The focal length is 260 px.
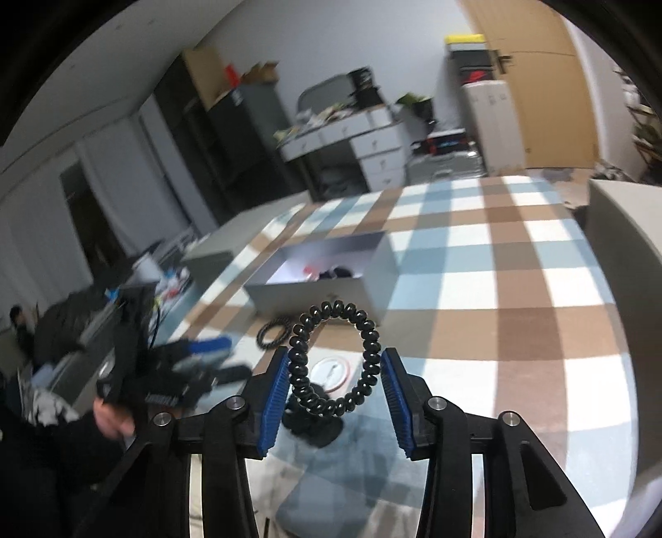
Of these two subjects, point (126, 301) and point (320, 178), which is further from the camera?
point (320, 178)

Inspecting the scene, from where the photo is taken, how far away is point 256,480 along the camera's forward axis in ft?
0.535

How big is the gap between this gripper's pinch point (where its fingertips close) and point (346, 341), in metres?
0.140

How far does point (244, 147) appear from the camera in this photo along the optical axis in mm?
1920

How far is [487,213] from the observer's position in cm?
36.3

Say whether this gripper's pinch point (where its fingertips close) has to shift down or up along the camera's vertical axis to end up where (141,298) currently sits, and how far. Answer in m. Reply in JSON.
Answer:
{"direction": "up", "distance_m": 0.027}

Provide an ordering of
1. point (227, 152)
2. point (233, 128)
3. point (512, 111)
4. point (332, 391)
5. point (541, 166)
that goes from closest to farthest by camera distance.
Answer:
point (332, 391), point (512, 111), point (541, 166), point (233, 128), point (227, 152)

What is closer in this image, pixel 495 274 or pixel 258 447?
pixel 258 447

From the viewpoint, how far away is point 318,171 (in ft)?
7.222

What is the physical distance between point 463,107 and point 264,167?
175.4 centimetres

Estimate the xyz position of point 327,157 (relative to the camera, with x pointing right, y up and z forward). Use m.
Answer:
(-0.100, 1.216, 2.181)

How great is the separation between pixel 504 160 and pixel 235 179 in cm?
234.9

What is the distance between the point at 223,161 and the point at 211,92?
0.796 metres

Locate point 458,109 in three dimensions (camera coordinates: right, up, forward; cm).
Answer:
(94.7, 139.0, 147.5)

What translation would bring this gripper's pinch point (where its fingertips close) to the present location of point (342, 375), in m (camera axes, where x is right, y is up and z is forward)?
(0.003, -0.046, 0.102)

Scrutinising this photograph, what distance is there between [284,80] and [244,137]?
2.368 ft

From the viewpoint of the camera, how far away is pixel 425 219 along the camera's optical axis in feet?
1.398

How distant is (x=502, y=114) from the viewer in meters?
1.015

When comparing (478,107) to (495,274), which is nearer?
(495,274)

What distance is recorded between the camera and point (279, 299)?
0.310 m

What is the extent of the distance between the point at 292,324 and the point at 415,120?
1996mm

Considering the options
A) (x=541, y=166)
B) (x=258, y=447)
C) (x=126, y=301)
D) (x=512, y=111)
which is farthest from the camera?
(x=541, y=166)

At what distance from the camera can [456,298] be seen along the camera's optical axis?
0.253 metres

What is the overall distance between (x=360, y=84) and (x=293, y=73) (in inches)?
35.66

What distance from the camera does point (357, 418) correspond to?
0.621ft

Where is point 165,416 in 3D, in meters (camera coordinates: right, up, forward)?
(-0.057, -0.043, 0.062)

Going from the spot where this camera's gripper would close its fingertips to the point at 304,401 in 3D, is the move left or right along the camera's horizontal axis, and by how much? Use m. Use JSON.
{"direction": "left", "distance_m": 0.018}
